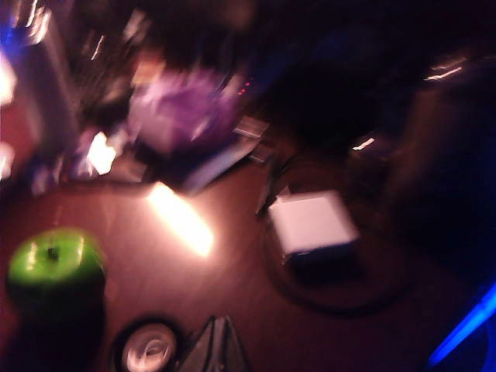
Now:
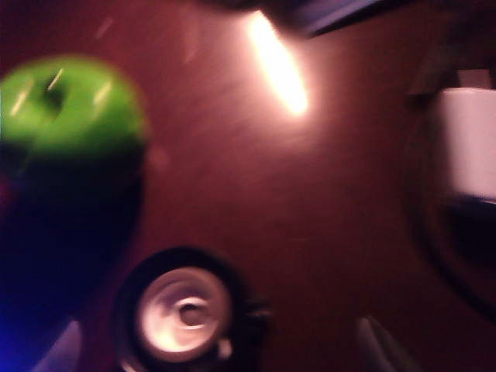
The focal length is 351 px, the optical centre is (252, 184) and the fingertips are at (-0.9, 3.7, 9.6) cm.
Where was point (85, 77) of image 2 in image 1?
[69, 239]
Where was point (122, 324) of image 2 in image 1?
[115, 367]
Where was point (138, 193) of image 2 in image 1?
[101, 312]
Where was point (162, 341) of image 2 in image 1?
[139, 368]
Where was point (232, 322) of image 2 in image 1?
[176, 347]
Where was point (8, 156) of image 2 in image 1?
[30, 293]
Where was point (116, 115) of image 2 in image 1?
[91, 258]
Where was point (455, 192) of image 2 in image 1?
[286, 254]
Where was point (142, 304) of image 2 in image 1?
[125, 353]
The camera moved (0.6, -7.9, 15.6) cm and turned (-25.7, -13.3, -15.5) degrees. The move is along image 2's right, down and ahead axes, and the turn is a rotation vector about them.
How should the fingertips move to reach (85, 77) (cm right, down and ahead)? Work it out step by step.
Same point in image 1: (69, 239)
Lens distortion: small
With the camera's turn undone = (69, 239) rotated by (25.7, 13.3, 15.5) degrees = (169, 42)
Disparity in x = 169 - 85 = 84 px
Pixels from centre = 169 - 252 = -83 px
Depth = (focal length * move right - pixels from centre * move ahead) / disparity = (351 * 0.6 - (-83) * 15.6) / 84 = (210.6 - (-1294.8)) / 84 = 1505.4 / 84 = 17.9 cm
Right of the camera = (x - centre x) * depth / focal length = (85 - 252) * 17.9 / 351 = -8.5 cm
Down from the camera = (y - centre y) * depth / focal length = (77 - 184) * 17.9 / 351 = -5.5 cm
From the fingertips = (right, down, depth) - fingertips = (-8.5, -5.5, 17.9) - (-0.9, 3.7, 9.6) = (-7.6, -9.2, 8.3) cm
Between the fingers? no
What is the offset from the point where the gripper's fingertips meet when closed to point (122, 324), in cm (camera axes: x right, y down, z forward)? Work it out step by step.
Same point in image 1: (115, 367)
Lens distortion: small
With the camera's turn undone = (115, 367) rotated by (25.7, 13.3, 15.5) degrees = (194, 166)
Disparity in y = 166 - 324 = -158 px
Pixels from centre = 166 - 184 = -18 px
Depth = (focal length * move down - pixels from centre * move ahead) / disparity = (351 * (-7.9) - (-18) * 15.6) / (-158) = (-2772.9 - (-280.8)) / (-158) = -2492.1 / (-158) = 15.8 cm
Right of the camera = (x - centre x) * depth / focal length = (122 - 252) * 15.8 / 351 = -5.9 cm
Down from the camera = (y - centre y) * depth / focal length = (324 - 184) * 15.8 / 351 = 6.3 cm
From the fingertips = (right, down, depth) - fingertips = (-5.9, 6.3, 15.8) - (-0.9, 3.7, 9.6) = (-5.0, 2.6, 6.2) cm
Between the fingers? no
